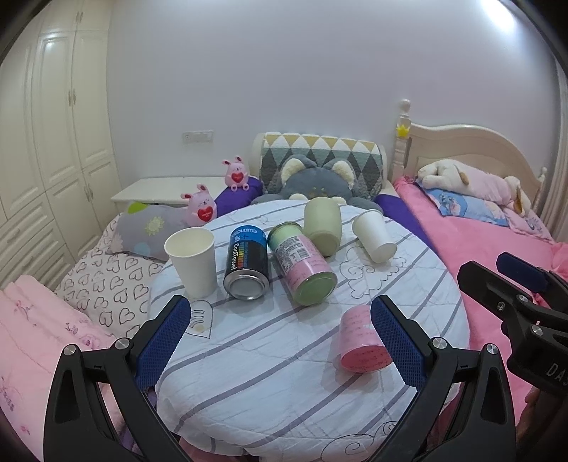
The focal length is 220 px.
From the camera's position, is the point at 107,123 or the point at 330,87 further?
the point at 107,123

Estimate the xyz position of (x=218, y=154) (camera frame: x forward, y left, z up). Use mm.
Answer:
(1379, 410, 533)

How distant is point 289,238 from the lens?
1.109ft

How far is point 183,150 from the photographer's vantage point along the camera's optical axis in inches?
55.00

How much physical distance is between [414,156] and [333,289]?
4.006 ft

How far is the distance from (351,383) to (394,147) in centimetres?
132.4

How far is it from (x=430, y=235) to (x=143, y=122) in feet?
6.410

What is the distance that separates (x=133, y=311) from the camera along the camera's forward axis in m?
0.730

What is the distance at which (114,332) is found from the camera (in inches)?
24.60

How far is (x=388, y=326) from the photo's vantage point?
0.087 meters

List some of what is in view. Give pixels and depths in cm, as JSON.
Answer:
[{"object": "pink cup", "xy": [360, 339], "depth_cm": 19.8}, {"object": "pale green cup", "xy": [322, 226], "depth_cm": 38.1}, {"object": "white paper cup", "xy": [192, 261], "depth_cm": 26.5}, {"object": "pink-and-green can", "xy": [301, 268], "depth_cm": 28.8}, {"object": "round table", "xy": [284, 372], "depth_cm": 21.7}, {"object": "dark blue can", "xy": [246, 262], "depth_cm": 29.3}]

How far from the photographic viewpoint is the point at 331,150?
1092 mm

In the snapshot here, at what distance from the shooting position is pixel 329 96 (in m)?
1.052

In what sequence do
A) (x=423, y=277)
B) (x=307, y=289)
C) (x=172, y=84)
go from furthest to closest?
(x=172, y=84), (x=423, y=277), (x=307, y=289)

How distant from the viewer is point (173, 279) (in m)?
0.335

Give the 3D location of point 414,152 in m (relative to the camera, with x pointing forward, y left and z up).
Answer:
(1.096, -0.835, 0.496)

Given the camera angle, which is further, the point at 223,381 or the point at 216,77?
the point at 216,77

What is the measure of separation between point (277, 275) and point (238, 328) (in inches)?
4.58
